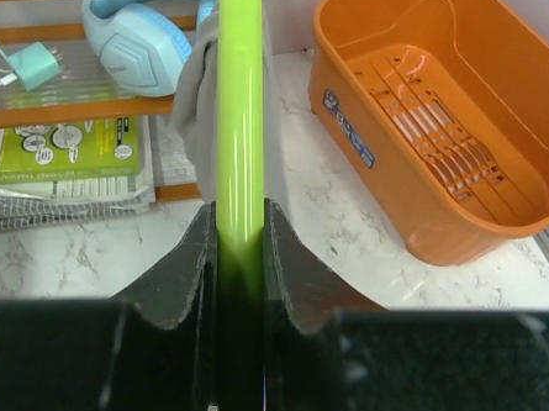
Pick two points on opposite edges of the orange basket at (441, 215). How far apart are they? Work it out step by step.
Real span: about 29.4 cm
Opposite edges: (357, 171), (545, 42)
Span in pixels = sqrt((545 - 357)^2 + (171 - 42)^2) = 228 px
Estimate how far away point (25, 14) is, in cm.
58.8
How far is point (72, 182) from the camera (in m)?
0.603
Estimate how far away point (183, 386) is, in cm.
5.8
